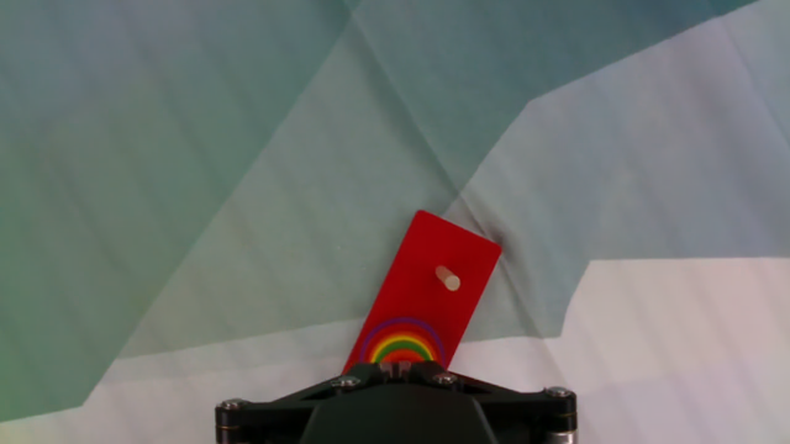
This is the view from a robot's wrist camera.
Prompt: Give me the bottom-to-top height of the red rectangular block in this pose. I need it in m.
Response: 0.051

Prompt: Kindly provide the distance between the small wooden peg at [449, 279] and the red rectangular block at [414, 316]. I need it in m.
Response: 0.071

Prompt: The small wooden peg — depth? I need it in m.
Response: 0.284

